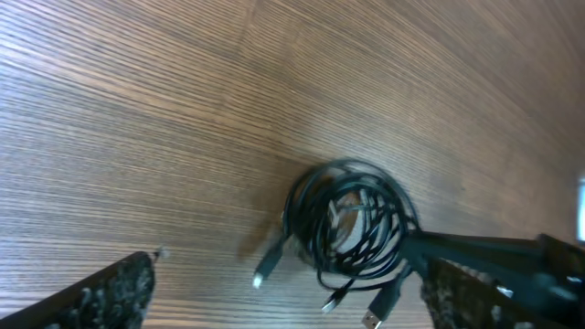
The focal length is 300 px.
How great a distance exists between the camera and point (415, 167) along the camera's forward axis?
1.004 feet

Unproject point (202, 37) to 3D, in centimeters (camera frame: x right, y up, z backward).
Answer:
(-5.9, 8.3, -19.2)

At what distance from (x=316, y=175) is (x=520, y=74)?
32.2cm

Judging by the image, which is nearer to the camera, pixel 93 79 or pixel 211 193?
pixel 93 79

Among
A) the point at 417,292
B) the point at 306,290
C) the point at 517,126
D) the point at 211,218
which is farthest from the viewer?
the point at 517,126

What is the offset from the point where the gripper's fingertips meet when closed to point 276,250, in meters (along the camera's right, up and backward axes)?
(-0.013, -0.036, -0.147)

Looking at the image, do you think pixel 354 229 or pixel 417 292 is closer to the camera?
pixel 354 229

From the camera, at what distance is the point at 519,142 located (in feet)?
1.300

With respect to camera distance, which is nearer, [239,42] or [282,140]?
[239,42]

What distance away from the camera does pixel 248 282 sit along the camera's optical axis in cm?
23.5

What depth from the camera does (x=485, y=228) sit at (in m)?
0.388

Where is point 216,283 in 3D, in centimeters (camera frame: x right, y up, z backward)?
(-5.8, -8.9, -22.2)

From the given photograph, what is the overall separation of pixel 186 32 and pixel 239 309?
20.6cm

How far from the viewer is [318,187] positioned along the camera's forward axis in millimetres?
251

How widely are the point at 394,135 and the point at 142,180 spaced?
0.721 feet

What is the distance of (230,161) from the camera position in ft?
0.701

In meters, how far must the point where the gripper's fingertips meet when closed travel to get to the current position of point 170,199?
0.131

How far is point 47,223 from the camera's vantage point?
0.551 ft

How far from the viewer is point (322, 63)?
0.237 metres

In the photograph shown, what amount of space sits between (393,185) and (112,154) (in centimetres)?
24.0

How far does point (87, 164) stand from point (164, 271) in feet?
0.283

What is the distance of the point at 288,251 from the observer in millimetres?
248

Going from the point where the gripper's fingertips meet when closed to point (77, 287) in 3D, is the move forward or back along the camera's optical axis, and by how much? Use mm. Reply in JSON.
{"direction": "back", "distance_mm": 28}

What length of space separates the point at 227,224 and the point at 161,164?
6.3 centimetres

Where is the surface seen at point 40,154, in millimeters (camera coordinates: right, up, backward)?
(-140, 6, -162)

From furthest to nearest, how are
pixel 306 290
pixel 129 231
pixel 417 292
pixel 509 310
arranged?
1. pixel 417 292
2. pixel 306 290
3. pixel 129 231
4. pixel 509 310

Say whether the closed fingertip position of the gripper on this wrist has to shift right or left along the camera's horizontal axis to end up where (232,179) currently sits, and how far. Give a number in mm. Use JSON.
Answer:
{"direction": "left", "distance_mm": 43}
